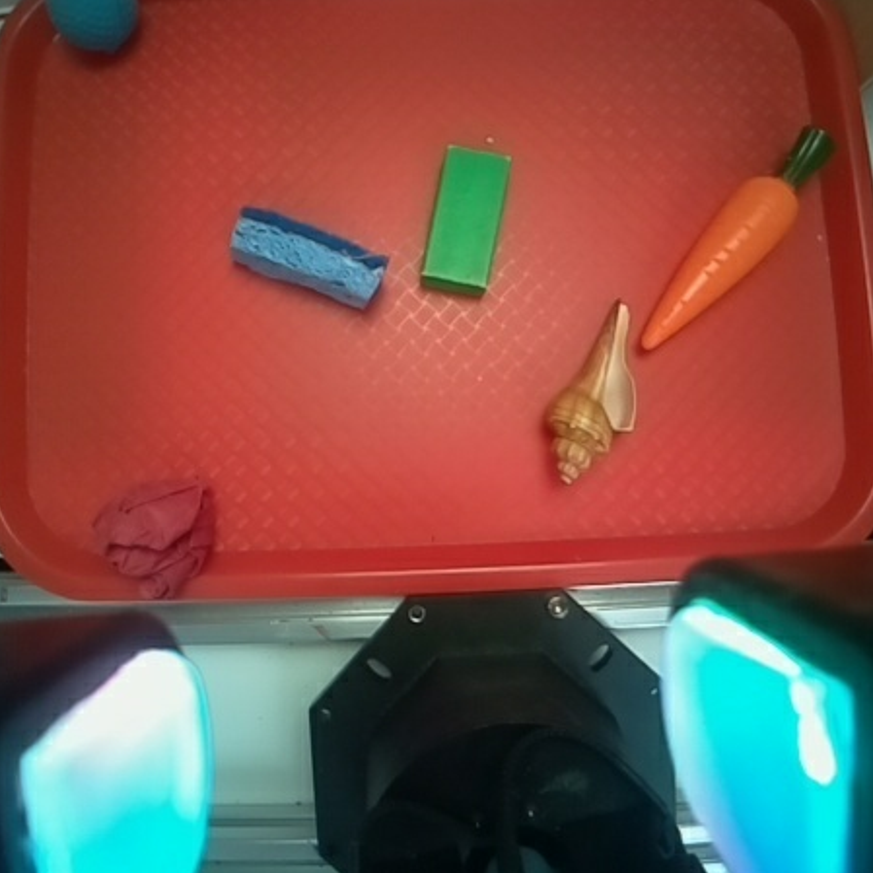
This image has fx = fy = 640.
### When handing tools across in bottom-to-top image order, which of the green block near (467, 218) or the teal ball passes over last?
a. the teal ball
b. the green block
a. the teal ball

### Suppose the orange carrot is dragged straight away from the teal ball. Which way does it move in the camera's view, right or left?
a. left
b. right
b. right

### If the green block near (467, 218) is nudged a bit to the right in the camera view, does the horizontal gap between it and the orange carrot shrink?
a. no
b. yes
b. yes

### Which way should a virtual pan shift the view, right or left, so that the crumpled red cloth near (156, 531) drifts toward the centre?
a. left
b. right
a. left

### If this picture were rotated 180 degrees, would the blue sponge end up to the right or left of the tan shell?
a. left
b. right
b. right

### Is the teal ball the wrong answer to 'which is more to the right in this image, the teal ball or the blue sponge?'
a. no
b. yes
b. yes

